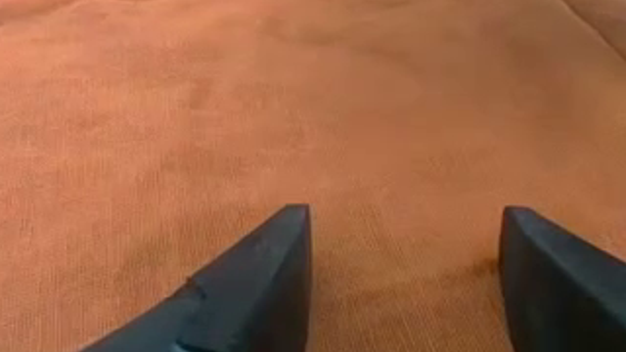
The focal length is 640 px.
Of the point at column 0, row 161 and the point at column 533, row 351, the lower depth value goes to the point at column 533, row 351.
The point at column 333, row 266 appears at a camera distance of 5 inches.
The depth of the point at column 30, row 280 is 5 inches.
